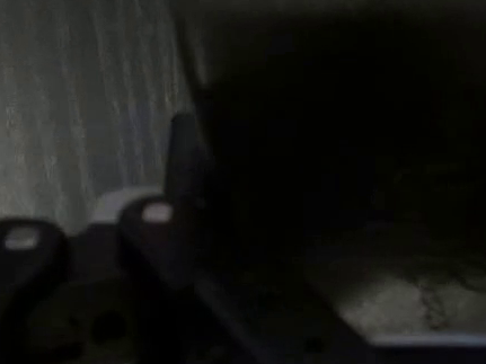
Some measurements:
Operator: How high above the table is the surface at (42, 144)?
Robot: 0.0 inches
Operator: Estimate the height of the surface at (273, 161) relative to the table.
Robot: 9.6 inches
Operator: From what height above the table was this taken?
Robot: 14.0 inches
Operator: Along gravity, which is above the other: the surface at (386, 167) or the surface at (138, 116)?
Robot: the surface at (386, 167)
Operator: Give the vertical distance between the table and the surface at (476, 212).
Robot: 9.9 inches
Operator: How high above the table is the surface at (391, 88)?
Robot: 9.8 inches
